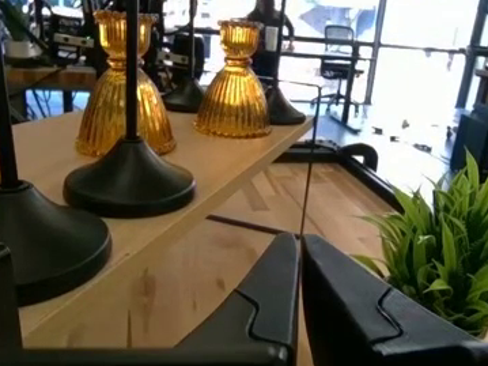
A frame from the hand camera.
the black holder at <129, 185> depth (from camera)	0.220 meters.
